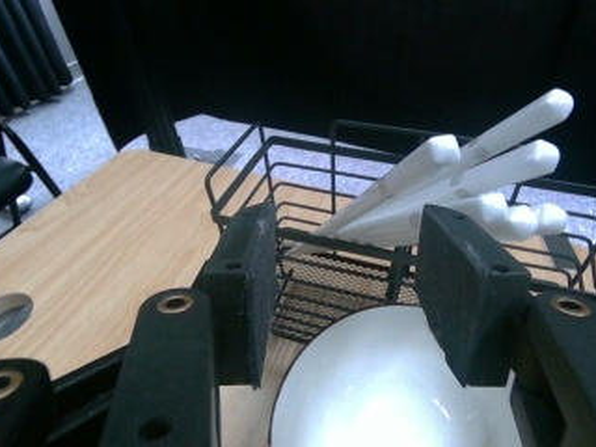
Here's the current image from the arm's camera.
<question>What's the distance to the surface at <114, 176> from the camera position, in cm? Just the number.</question>
<answer>48.3</answer>
<question>Which object lies further away from the lens, the surface at <244, 352> or the surface at <535, 86>?</question>
<answer>surface at <535, 86></answer>
<question>Let me know how far beyond the surface at <323, 243> the surface at <259, 412> sits along the viewing direction. Measure in cm. Just the number.</question>
<answer>6.8</answer>
